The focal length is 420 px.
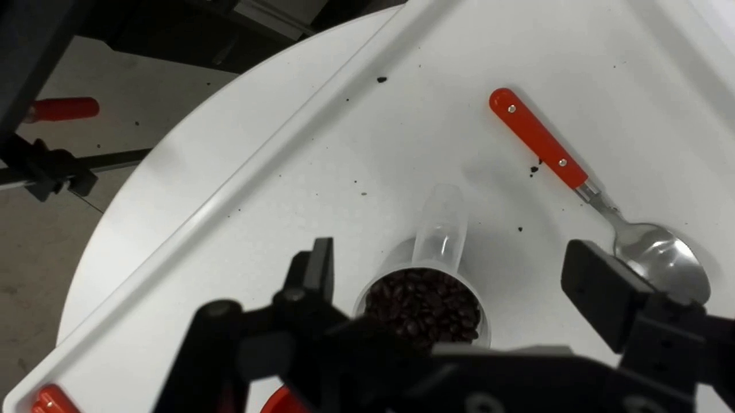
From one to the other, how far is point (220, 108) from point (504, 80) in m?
0.215

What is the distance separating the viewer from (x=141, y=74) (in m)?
1.086

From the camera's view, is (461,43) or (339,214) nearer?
(461,43)

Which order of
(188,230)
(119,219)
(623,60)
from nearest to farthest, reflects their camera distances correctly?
(623,60) < (188,230) < (119,219)

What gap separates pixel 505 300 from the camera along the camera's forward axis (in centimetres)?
32.9

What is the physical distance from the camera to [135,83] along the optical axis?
1.094 meters

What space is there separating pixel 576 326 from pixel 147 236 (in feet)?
1.193

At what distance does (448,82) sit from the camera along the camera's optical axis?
29.7 cm

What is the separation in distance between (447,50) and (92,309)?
15.35 inches

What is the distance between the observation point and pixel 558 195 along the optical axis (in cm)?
30.3

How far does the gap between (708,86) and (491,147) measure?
13.1cm

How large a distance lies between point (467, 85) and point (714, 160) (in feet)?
0.561

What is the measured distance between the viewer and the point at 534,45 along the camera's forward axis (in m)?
0.282

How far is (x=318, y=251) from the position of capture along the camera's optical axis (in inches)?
5.56

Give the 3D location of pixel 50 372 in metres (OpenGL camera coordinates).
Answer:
(-0.305, -0.159, -0.407)

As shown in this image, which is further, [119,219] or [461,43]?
[119,219]

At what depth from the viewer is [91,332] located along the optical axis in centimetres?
38.4

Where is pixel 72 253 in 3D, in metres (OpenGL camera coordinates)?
(-0.884, -0.137, -1.264)

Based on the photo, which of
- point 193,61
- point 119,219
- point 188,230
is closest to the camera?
point 188,230

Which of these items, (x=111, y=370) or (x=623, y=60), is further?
(x=111, y=370)

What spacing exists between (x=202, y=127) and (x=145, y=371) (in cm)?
24.3

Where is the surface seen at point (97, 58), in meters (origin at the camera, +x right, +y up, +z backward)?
(-0.702, 0.389, -1.097)

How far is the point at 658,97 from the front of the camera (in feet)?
0.911
